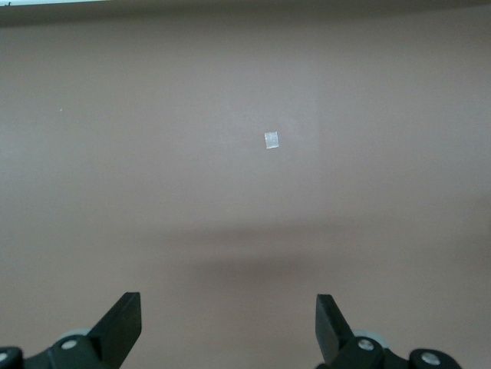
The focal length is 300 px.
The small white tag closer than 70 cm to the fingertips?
Yes.
